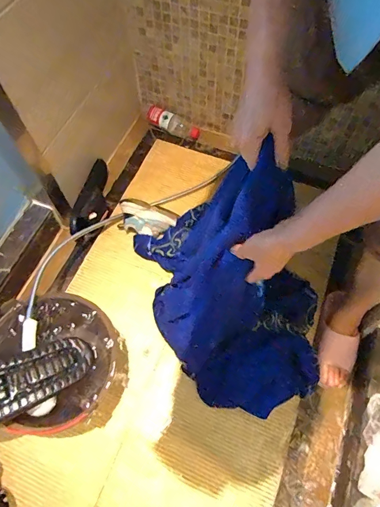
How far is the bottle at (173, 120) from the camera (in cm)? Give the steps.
Opposite edges: (147, 111), (198, 137)
Actual size ≈ 20.1 cm
Size in pixels = sqrt((198 - 147)^2 + (137 - 111)^2) = 57 px
Focal length ≈ 350 px
Distance from the camera = focal length * actual size / size in pixels = 350 * 20.1 / 57 = 123.4 cm
